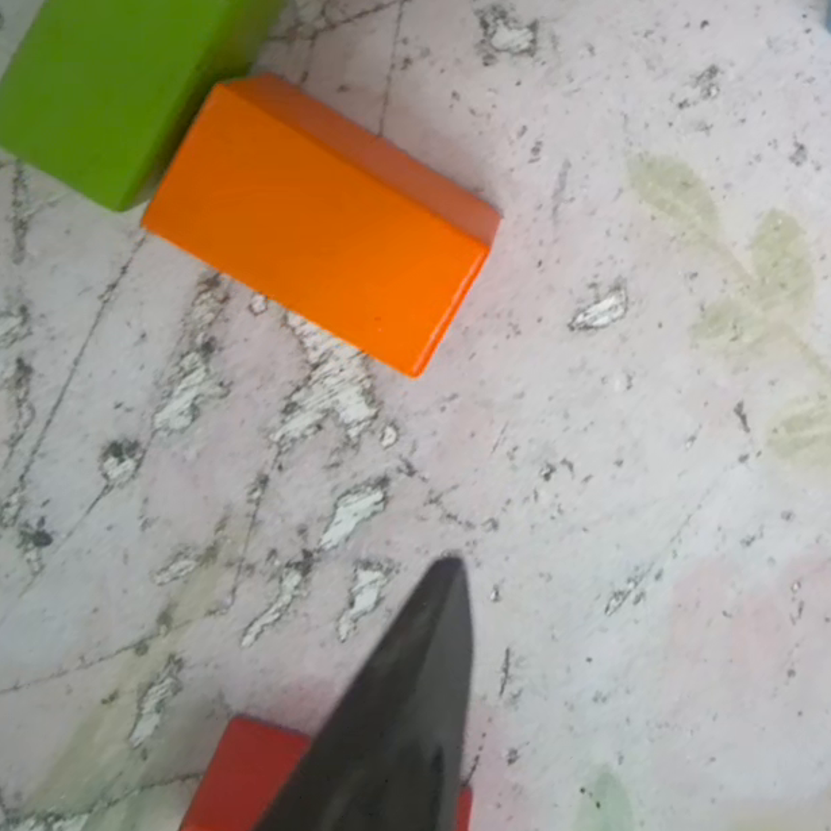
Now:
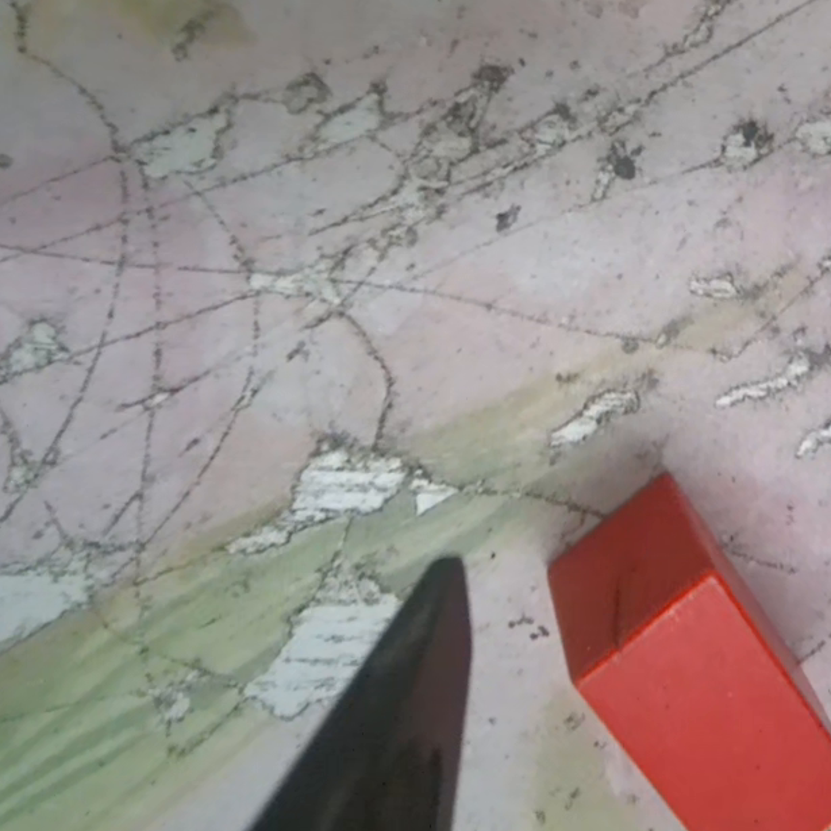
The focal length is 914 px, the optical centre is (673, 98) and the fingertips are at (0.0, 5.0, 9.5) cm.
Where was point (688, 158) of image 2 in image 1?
[84, 500]
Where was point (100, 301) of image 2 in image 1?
out of view
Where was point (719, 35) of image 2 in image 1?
[39, 406]
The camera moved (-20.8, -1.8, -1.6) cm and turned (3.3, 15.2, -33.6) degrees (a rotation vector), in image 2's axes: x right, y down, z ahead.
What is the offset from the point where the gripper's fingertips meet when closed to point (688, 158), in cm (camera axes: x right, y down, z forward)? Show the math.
In image 1: (84, 500)
Lens distortion: small
Corrected for the turn = (84, 500) rotated by (-3.3, -15.2, 33.6) degrees = (-551, 83)
Disparity in x = -551 - 688 = -1239 px
Pixels from centre = -551 - 673 = -1224 px
Depth = (focal length * move right - pixels from centre * move ahead) / disparity = (914 * (-20.8) - (-1224) * (-1.6)) / (-1239) = (-19011.2 - 1958.4) / (-1239) = -20969.6 / (-1239) = 16.9 cm
Right of the camera = (x - centre x) * depth / focal length = (688 - 673) * 16.9 / 914 = 0.3 cm
Down from the camera = (y - centre y) * depth / focal length = (158 - 98) * 16.9 / 914 = 1.1 cm
Offset = (right, down, depth) - fingertips = (0.3, 1.1, 16.9) - (0.0, 5.0, 9.5) = (0.3, -3.9, 7.4) cm
Between the fingers? no
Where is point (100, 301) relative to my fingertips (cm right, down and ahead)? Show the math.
In image 1: out of view, so can't triangulate
Depth by eye ≈ 14.6 cm
Right of the camera ≈ -9.2 cm
Down from the camera ≈ 3.0 cm
Offset = (right, down, depth) - fingertips = (-9.2, 3.0, 14.6) - (0.0, 5.0, 9.5) = (-9.2, -2.0, 5.1) cm
Between the fingers? no
